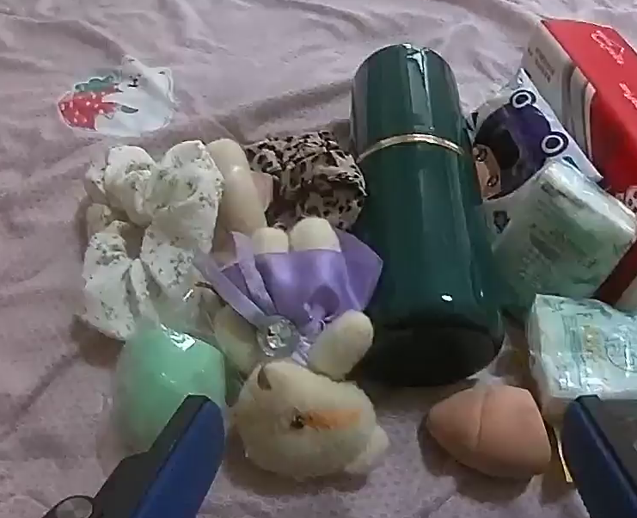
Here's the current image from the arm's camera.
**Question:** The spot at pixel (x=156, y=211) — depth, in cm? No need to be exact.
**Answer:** Depth: 23 cm.

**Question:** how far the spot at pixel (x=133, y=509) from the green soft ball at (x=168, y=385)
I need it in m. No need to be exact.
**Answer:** roughly 0.11 m

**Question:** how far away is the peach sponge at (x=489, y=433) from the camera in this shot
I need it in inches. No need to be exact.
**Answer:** 8 in from the camera.

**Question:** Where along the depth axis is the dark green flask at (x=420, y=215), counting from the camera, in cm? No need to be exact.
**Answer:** Estimated at 22 cm.

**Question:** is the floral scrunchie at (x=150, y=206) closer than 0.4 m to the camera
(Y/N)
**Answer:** Y

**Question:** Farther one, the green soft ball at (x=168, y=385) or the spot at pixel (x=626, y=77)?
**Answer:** My answer is the spot at pixel (x=626, y=77).

